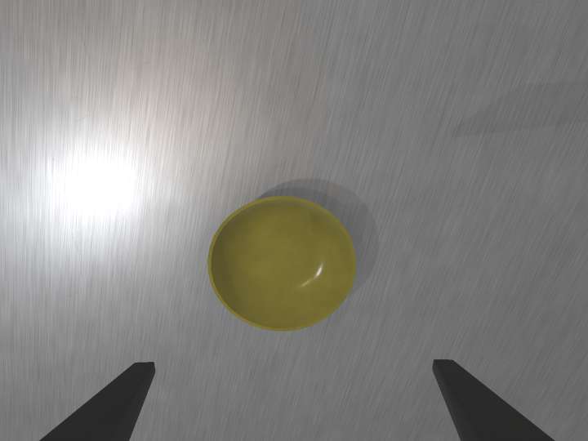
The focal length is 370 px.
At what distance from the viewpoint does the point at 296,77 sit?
0.992 ft

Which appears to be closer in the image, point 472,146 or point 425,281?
point 472,146

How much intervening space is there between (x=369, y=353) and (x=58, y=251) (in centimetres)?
32.0

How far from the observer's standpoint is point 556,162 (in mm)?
328

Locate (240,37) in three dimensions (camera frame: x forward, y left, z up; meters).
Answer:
(0.292, 0.042, 0.143)

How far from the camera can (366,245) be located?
35.0cm

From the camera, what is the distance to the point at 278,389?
402 mm

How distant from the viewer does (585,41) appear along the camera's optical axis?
0.977 ft

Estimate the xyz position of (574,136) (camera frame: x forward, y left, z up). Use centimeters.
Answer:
(32.2, -24.2, 7.2)

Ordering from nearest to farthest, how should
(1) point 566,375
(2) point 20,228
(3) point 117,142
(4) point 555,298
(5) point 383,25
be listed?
(5) point 383,25 < (3) point 117,142 < (2) point 20,228 < (4) point 555,298 < (1) point 566,375

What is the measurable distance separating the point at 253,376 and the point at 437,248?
230 millimetres

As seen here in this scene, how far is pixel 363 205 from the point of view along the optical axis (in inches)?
13.30

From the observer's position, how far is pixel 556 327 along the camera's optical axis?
38.3cm

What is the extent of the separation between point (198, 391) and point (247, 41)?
348 millimetres

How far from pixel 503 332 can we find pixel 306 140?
283 millimetres

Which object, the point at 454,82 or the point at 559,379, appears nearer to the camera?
the point at 454,82

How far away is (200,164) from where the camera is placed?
0.32 m
